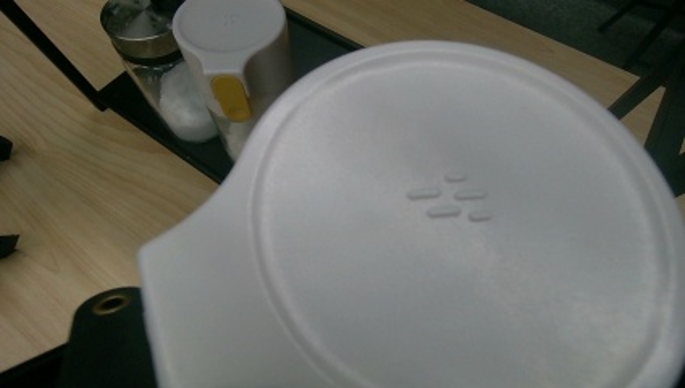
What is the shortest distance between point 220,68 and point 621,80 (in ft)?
1.334

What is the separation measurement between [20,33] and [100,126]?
17.1 cm

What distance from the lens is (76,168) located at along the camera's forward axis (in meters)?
0.307

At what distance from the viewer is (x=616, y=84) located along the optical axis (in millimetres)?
361

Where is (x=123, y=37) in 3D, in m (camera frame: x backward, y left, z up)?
(-0.209, 0.131, 0.095)

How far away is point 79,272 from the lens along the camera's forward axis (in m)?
0.267

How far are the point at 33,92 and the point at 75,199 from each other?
13.9 centimetres

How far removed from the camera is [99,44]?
37.3 centimetres

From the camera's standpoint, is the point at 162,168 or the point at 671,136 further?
the point at 162,168

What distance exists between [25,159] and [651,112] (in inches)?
23.33

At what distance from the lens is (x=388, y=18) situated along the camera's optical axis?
39.8 cm

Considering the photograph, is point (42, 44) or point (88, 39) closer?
point (42, 44)

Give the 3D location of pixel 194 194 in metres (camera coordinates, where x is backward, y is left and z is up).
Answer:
(-0.298, 0.125, 0.000)

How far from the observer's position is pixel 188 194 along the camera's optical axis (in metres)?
0.297

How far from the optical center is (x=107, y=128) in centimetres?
32.6

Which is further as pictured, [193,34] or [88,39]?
[88,39]

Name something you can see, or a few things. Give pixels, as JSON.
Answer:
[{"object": "white-lidded container", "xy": [453, 235]}]

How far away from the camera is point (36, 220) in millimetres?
285
